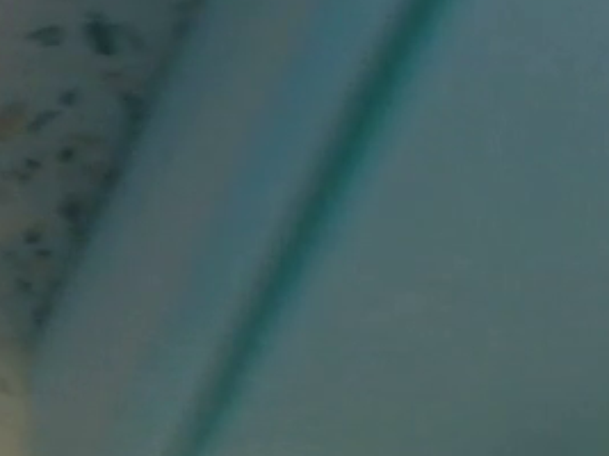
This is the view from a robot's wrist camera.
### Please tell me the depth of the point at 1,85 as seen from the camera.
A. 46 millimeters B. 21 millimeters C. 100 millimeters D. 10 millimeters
C

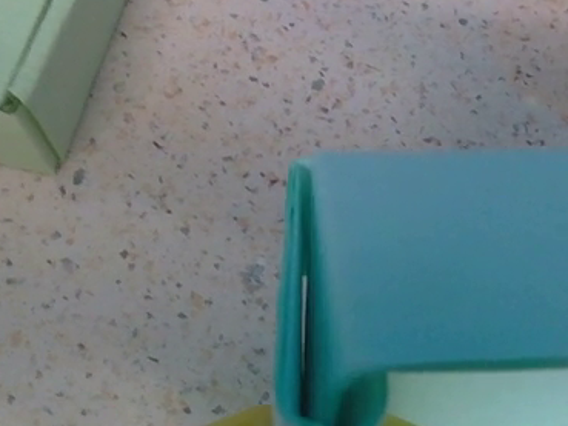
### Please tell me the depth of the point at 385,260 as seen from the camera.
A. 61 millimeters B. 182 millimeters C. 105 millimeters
A

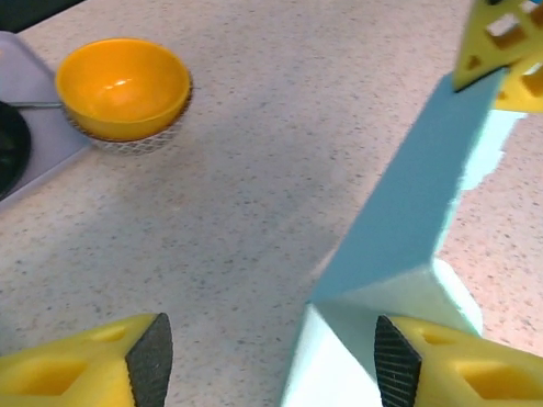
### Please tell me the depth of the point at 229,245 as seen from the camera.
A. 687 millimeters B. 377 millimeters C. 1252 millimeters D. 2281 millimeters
B

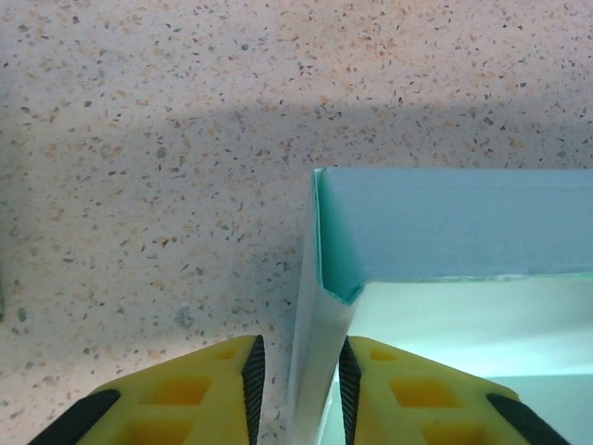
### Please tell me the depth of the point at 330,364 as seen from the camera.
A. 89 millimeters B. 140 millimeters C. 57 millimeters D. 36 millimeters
A

